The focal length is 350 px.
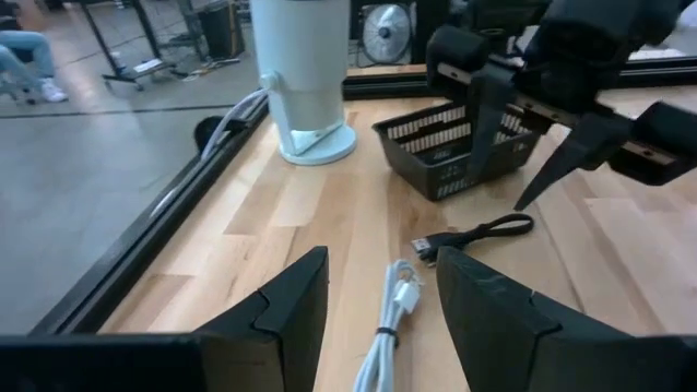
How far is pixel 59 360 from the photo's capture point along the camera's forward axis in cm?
3.5

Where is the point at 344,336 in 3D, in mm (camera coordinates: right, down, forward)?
(-3, 102, 255)

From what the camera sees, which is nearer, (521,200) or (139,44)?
(521,200)

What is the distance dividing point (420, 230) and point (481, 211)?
0.212 ft

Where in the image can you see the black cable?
(479, 232)

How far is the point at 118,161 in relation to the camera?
2374 mm

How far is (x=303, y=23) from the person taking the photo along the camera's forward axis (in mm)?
345

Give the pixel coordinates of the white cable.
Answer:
(394, 311)

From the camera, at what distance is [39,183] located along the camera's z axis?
2.218 metres

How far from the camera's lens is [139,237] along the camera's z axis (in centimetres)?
34.5

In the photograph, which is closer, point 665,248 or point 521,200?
point 521,200

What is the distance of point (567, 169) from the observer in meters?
0.227

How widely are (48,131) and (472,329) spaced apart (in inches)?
148.60

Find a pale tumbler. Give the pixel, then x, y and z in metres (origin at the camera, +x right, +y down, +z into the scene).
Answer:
(308,75), at (-0.043, -0.128, 0.380)

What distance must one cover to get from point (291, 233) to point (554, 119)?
0.801 feet

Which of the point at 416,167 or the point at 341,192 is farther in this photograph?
the point at 341,192

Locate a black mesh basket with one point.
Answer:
(458, 147)

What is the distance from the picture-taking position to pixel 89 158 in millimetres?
2438

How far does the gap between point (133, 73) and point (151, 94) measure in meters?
0.304

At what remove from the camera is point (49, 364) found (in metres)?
0.035

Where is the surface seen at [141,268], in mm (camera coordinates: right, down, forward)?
(-190, 66, 324)
